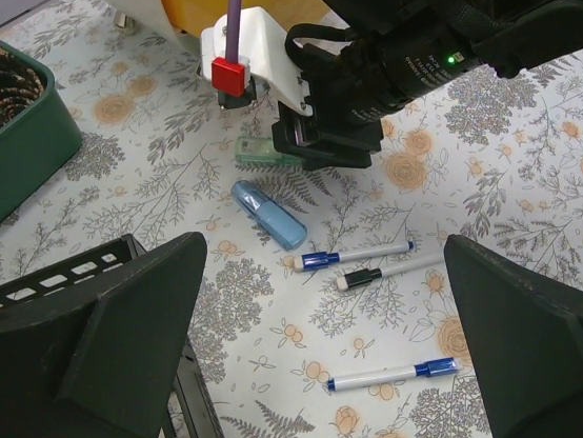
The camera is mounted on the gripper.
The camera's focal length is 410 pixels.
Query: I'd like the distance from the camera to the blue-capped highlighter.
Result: 373 mm.
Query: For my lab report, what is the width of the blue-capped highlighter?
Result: Probably around 25 mm.
